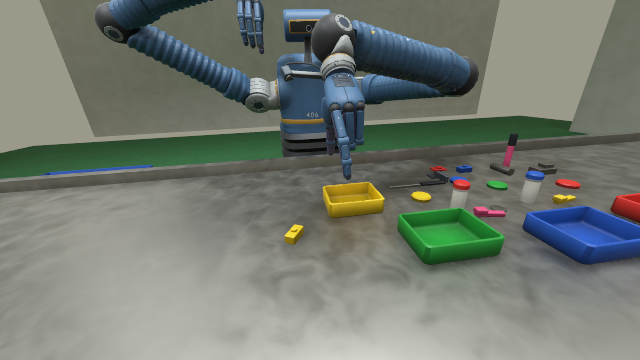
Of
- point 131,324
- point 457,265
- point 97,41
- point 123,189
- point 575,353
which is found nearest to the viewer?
point 575,353

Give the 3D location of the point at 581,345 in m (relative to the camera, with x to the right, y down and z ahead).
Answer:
(0.267, 0.169, 0.235)

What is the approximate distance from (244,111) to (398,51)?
733.8 cm

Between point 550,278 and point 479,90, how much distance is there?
383.27 inches

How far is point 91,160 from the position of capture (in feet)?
14.009

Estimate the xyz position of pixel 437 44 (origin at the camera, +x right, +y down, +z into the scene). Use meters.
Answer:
(3.673, -4.236, 7.189)

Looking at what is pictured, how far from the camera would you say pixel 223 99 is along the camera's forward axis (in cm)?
692.3

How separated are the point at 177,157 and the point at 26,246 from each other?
4353mm

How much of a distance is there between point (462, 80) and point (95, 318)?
2.914 feet

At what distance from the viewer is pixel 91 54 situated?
20.012 feet

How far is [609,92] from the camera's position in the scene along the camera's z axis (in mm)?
4323

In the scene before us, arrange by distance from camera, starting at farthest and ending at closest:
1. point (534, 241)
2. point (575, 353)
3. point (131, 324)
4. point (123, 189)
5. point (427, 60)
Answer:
point (123, 189) → point (427, 60) → point (534, 241) → point (131, 324) → point (575, 353)

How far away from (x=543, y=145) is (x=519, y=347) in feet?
3.225

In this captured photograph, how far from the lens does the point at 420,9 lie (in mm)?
6775

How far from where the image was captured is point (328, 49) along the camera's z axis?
0.423 meters

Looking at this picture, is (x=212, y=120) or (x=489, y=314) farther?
(x=212, y=120)

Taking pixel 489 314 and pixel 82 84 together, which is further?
pixel 82 84

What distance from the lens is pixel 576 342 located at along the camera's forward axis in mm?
238

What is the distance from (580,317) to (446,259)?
140 millimetres

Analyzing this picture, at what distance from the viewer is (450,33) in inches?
280.51

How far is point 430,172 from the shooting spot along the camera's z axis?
71.0cm

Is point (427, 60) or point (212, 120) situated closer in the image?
point (427, 60)

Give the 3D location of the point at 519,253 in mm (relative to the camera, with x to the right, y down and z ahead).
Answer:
(315, 116, 363)
